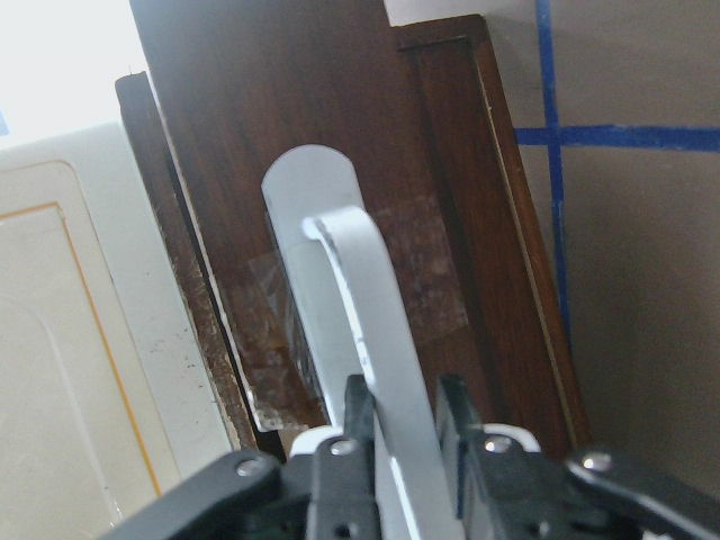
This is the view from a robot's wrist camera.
The spot at pixel (377, 506) — depth? -> around 8.3 centimetres
Find the real distance, not the image one, between the spot at pixel (341, 353) and the spot at pixel (377, 506). -> around 7.8 centimetres
Which is further into the scene, the spot at pixel (554, 160) or the spot at pixel (341, 353)? -> the spot at pixel (554, 160)
Can you measure the spot at pixel (554, 160) to the spot at pixel (89, 497)? -> around 28.8 centimetres
What distance separates the spot at pixel (18, 147) from the camera? -> around 23.5 centimetres
which one is more distant the spot at pixel (617, 470) or the spot at pixel (75, 309) -> the spot at pixel (75, 309)
